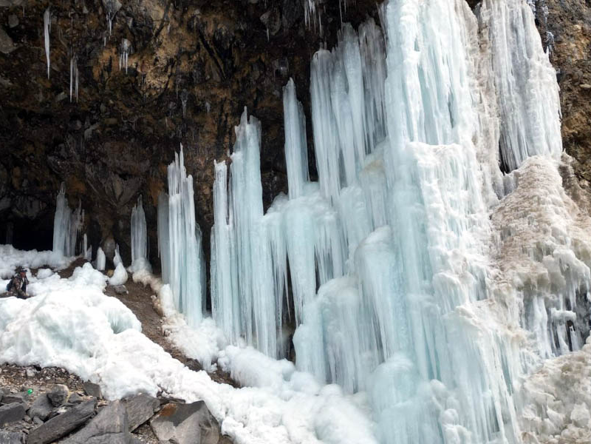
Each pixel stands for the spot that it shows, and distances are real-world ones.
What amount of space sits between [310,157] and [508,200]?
5.50 meters

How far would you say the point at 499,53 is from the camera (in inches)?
374

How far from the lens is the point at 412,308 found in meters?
8.20

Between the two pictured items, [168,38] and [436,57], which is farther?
[168,38]

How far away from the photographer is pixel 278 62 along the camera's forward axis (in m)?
12.1

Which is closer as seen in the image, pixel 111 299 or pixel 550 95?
pixel 550 95

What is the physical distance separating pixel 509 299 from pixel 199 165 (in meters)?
7.95

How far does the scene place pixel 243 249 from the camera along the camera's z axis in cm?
1204

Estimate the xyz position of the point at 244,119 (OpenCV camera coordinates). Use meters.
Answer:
(-1.19, -2.41, 12.71)

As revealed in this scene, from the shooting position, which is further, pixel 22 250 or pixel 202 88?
pixel 22 250

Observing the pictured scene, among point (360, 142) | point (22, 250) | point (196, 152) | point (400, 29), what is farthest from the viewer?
point (22, 250)

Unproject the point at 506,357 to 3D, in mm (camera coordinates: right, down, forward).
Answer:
(2847, 1830, 7251)

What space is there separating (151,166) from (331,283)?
237 inches

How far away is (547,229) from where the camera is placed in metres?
7.76

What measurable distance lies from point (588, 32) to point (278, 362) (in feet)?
28.3

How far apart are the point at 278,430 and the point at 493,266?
14.4ft

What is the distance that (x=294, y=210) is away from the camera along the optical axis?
11.5m

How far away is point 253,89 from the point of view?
12.4 meters

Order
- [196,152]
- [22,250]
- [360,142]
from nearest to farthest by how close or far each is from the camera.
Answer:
1. [360,142]
2. [196,152]
3. [22,250]

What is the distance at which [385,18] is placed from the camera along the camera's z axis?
9818mm

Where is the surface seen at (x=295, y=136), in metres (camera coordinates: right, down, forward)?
(-0.01, -1.91, 12.05)

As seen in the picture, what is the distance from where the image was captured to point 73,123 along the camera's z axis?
1348cm

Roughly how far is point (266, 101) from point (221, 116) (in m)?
1.11
